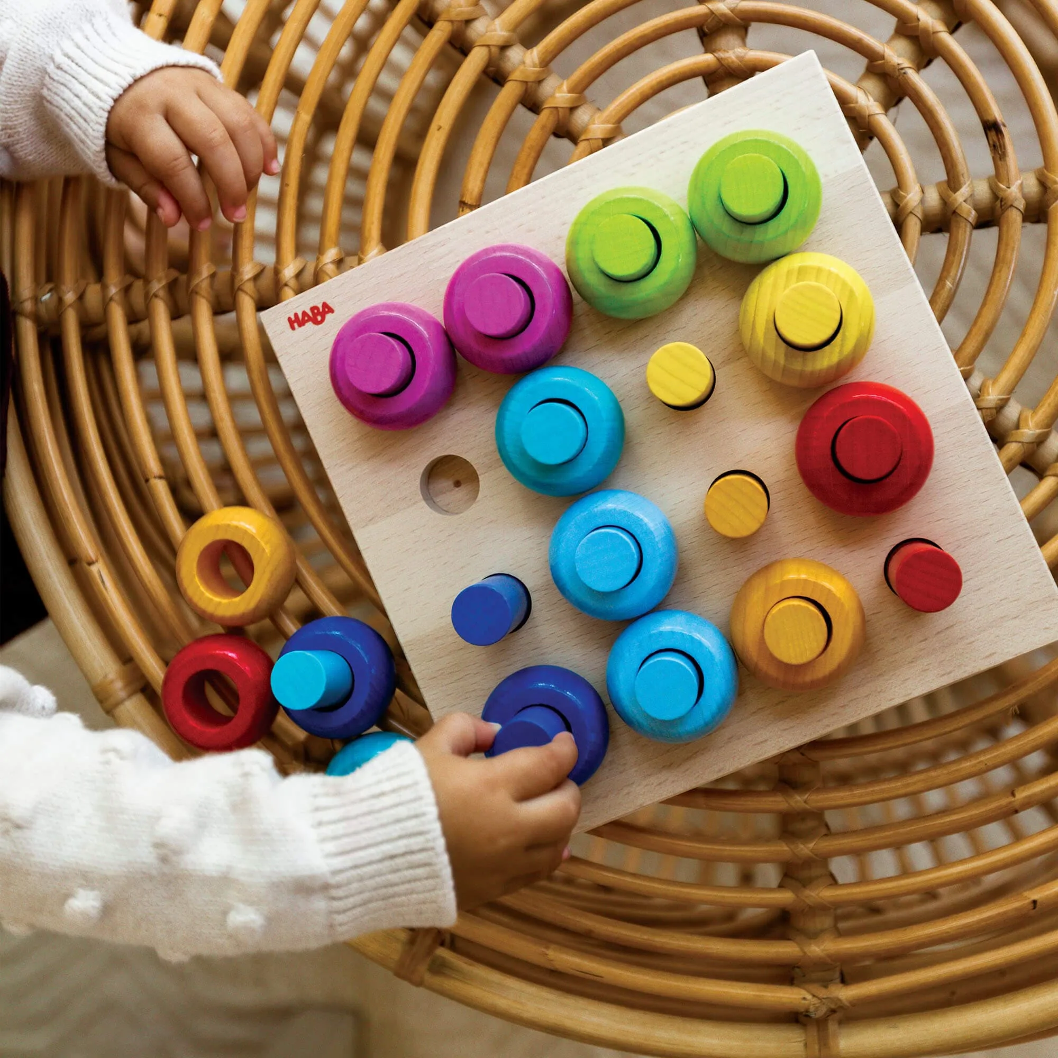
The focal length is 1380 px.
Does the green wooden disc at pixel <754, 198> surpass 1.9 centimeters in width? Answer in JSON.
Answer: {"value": true}
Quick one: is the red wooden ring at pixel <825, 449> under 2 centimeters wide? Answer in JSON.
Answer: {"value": false}
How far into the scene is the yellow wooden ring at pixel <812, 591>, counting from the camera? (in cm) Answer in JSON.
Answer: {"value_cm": 45.9}
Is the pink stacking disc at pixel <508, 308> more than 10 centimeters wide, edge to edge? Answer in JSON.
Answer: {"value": false}
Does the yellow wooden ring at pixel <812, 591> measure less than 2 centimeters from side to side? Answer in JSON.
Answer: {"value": false}
